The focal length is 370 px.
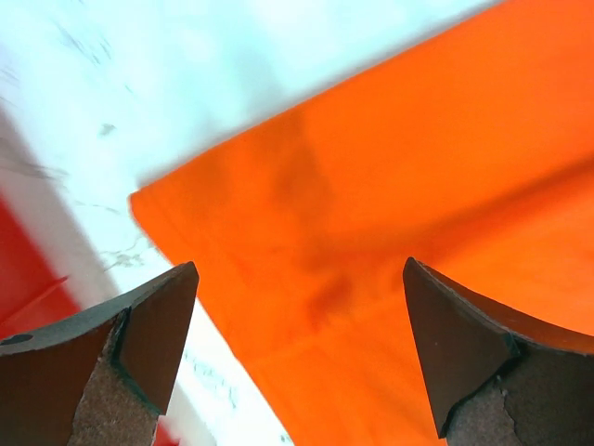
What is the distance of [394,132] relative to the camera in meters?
0.20

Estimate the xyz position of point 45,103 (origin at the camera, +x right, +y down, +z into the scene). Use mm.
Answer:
(-143, -67, 199)

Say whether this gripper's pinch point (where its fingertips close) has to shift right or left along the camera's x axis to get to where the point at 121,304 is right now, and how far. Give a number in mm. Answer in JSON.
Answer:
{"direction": "left", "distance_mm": 47}

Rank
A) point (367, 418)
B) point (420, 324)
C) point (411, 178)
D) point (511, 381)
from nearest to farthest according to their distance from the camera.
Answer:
point (511, 381)
point (420, 324)
point (411, 178)
point (367, 418)

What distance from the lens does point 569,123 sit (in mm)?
196

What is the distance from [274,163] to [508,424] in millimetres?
162

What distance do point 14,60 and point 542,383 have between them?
0.858ft

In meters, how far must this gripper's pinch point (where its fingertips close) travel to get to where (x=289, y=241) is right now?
0.07

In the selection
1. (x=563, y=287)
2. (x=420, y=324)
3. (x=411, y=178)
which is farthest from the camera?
(x=563, y=287)

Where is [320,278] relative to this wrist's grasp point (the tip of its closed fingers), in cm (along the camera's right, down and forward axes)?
(1.3, 1.5, 7.9)

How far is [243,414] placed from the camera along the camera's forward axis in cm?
26.9

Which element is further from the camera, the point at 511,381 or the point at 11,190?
the point at 11,190

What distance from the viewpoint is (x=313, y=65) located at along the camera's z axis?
7.57 inches

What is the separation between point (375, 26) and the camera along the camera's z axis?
0.19m

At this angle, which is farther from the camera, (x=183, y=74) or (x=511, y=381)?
(x=183, y=74)

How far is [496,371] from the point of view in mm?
79

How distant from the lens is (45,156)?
0.21m

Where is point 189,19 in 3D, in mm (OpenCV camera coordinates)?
(-58, -106, 186)

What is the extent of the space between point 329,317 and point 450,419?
0.447ft

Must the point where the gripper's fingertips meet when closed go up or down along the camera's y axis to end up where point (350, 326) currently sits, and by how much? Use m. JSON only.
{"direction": "down", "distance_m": 0.048}

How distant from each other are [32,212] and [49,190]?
0.02m

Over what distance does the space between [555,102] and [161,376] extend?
22.6 centimetres

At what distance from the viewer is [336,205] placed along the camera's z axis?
0.21 m

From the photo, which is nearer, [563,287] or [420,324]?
[420,324]

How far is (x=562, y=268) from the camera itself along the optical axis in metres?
0.23

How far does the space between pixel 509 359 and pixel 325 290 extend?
0.16 metres

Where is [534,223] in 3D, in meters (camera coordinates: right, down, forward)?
(0.139, -0.001, 0.217)
